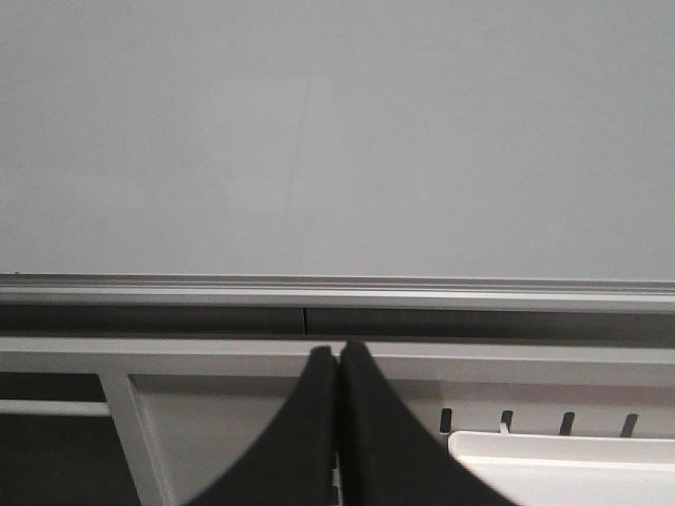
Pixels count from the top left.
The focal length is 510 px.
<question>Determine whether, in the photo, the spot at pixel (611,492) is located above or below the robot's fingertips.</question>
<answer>Below</answer>
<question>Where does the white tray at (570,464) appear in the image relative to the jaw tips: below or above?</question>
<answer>Below</answer>
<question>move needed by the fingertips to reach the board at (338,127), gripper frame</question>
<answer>Left by 0.0 inches, up by 1.3 inches and forward by 6.6 inches</answer>
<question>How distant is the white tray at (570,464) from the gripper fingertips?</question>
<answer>12.0 inches</answer>
